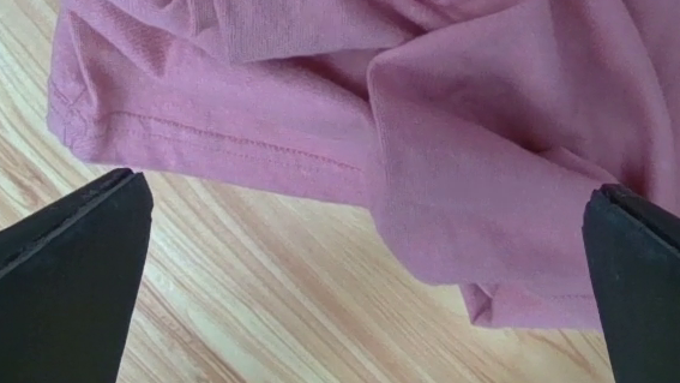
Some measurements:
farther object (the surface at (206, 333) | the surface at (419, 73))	The surface at (206, 333).
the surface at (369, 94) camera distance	9.0 inches.
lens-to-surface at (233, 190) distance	11.3 inches.
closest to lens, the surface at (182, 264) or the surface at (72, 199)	The surface at (72, 199).
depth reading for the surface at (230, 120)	10.4 inches.
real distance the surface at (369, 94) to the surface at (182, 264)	4.7 inches.
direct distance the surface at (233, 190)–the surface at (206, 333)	2.7 inches.
